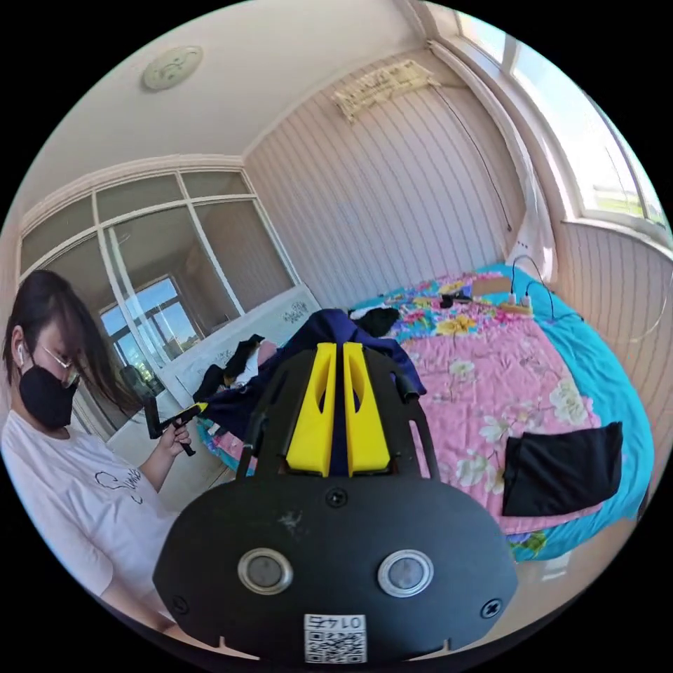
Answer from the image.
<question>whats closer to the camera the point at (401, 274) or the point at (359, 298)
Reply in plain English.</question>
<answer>The point at (401, 274), it seems.</answer>
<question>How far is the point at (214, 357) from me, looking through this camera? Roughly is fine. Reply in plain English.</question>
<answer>I'd say 5 ft.</answer>
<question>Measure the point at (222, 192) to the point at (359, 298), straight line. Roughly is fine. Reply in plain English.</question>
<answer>It's about 7 ft.</answer>
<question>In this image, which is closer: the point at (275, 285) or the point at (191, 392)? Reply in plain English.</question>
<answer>Going with the point at (191, 392).</answer>
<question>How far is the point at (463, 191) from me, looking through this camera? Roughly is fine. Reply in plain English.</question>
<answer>That's 4 ft.</answer>
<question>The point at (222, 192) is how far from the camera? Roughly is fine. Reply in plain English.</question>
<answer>6 ft from the camera.</answer>
